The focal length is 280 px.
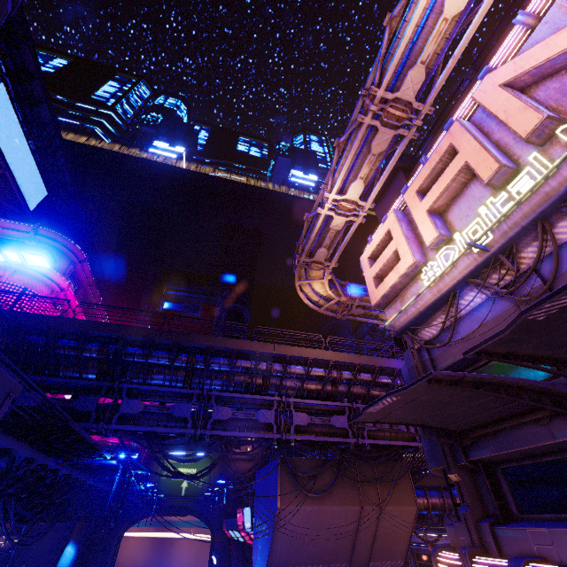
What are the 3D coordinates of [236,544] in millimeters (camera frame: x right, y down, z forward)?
(-6536, 35978, 39094)

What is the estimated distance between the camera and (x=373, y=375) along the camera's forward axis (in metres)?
20.6

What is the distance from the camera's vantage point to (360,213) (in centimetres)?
1617

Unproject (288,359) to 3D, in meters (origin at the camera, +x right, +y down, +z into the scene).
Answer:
(0.32, 4.91, 18.36)

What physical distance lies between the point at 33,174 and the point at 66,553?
144 feet

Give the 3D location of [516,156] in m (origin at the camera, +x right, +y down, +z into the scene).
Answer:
(6.93, -3.79, 8.45)

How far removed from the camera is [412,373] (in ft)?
40.4

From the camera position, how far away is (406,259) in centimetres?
1167

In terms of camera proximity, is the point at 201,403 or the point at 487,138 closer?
the point at 487,138

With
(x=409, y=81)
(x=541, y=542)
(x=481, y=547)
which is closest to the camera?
(x=541, y=542)

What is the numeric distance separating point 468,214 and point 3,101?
4248 cm

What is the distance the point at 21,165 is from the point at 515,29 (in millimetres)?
44302

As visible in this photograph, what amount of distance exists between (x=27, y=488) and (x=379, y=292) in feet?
58.8

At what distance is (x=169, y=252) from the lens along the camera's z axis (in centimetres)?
7912

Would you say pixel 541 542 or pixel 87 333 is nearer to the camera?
pixel 541 542

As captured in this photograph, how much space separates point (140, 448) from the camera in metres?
38.2

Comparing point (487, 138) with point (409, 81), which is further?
point (409, 81)

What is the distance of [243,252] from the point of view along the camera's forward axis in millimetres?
72562

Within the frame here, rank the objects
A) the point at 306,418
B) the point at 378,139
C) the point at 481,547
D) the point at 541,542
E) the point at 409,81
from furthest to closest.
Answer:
the point at 306,418, the point at 378,139, the point at 409,81, the point at 481,547, the point at 541,542

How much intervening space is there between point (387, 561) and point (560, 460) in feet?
62.2

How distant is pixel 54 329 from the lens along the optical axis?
51.3 feet

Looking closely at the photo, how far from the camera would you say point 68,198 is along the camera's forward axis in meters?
36.3

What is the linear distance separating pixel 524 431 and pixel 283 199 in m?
73.4
